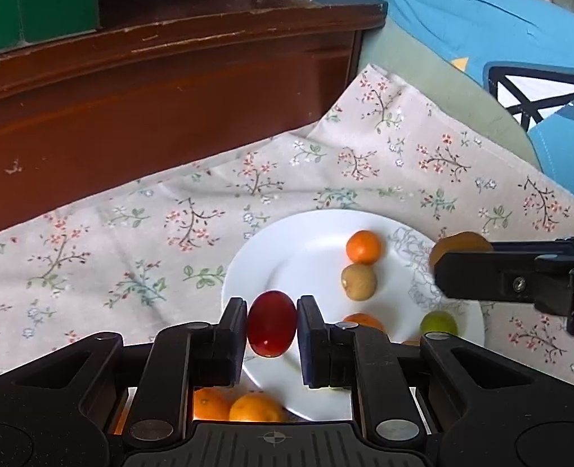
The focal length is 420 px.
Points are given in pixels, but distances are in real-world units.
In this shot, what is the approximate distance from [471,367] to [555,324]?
1.019ft

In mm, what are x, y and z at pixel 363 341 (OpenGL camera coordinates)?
(19, -27, -102)

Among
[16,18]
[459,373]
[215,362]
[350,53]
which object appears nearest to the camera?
[459,373]

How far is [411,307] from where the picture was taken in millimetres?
322

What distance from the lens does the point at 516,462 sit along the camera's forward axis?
4.8 centimetres

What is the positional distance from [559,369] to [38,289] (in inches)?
16.85

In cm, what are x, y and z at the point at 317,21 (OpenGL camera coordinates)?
(3.0, 20.0, -36.1)

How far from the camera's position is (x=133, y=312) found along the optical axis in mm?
291

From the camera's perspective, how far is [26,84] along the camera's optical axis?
241mm

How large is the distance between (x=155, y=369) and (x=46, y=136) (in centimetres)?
28.3

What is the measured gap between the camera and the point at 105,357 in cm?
8.7

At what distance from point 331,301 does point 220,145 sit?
7.83 inches

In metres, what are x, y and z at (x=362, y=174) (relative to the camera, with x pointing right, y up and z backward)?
(0.081, 0.062, -0.443)

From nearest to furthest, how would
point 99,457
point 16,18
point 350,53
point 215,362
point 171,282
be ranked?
1. point 99,457
2. point 215,362
3. point 16,18
4. point 171,282
5. point 350,53

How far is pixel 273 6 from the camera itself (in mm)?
331

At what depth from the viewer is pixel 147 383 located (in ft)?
0.26

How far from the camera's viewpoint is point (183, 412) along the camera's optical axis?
68mm

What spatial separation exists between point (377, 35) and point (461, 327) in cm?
32.9

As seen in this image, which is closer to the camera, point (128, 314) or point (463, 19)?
point (128, 314)

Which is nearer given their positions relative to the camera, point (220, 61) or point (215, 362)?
point (215, 362)

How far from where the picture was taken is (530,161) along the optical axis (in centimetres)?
33.7

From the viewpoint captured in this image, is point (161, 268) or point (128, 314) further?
point (161, 268)

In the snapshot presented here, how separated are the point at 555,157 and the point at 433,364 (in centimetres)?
31.9
